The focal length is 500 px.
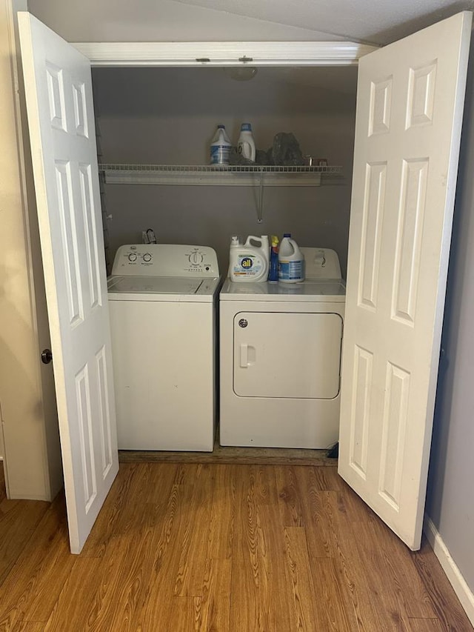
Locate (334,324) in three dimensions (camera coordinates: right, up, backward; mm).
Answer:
(480, -40, -2471)

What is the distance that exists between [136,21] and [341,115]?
5.39ft

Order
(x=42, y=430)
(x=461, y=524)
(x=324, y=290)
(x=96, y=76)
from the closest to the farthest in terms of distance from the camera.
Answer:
(x=461, y=524) < (x=42, y=430) < (x=324, y=290) < (x=96, y=76)

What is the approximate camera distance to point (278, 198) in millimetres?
3389

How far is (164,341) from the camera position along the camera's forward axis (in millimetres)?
2475

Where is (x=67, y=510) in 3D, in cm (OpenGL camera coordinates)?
(-63, -72, -187)

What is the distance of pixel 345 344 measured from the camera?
226 cm

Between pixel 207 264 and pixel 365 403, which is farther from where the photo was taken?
pixel 207 264

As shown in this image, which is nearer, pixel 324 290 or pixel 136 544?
pixel 136 544

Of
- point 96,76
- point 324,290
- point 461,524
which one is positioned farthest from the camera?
point 96,76

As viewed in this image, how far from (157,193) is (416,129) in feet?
6.86

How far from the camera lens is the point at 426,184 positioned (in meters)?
1.68

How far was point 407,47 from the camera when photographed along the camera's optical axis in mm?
1708

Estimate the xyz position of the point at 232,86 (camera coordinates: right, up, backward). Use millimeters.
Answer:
(-30, 1442, -3148)

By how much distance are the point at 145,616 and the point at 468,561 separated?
1086 millimetres

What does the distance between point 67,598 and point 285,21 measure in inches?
89.3

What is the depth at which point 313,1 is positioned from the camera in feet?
5.70

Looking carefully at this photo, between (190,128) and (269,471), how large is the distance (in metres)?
2.23

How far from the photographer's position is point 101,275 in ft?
7.11

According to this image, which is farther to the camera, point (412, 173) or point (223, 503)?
point (223, 503)

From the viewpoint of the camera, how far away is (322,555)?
6.31 ft

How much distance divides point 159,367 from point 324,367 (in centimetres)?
83

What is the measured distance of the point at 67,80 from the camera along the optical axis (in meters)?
1.77
